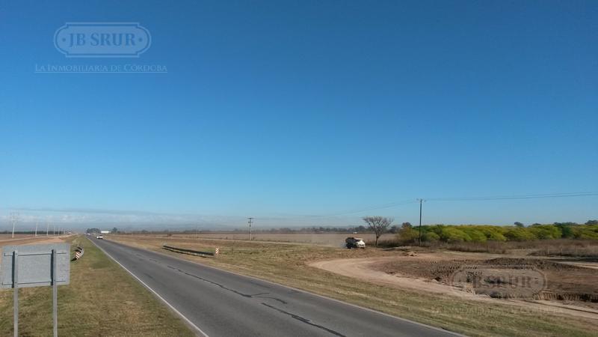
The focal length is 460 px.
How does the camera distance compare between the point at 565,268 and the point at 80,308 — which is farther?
the point at 565,268

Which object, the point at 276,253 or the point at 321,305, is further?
the point at 276,253

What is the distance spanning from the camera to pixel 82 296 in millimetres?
17828

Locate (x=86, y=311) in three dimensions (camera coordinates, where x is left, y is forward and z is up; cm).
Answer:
(660, 1428, -444)

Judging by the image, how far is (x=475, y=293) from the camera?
24766 mm

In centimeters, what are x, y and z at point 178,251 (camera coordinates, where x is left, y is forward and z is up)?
(1576, 6009, -1078)

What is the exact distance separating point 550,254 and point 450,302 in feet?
152

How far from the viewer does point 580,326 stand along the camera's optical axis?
14203mm

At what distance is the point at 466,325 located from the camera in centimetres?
1290

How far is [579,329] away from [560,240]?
73.9m

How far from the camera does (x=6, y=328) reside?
1327 centimetres

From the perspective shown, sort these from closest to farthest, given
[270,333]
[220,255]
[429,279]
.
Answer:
[270,333], [429,279], [220,255]

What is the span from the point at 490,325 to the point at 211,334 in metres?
7.84

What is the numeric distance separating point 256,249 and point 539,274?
145 feet

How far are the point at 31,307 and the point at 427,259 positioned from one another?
146ft

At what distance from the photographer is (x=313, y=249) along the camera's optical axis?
235 ft

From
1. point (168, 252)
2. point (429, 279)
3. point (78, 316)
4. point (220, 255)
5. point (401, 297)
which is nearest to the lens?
point (78, 316)

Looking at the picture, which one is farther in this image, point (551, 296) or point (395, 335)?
point (551, 296)

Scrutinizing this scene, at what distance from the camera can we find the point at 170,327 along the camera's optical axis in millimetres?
11586

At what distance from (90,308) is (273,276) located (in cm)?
1370

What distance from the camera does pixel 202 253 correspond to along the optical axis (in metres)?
50.0

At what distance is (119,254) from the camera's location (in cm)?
5078

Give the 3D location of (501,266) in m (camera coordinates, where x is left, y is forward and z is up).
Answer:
(-16.49, 37.56, -8.02)
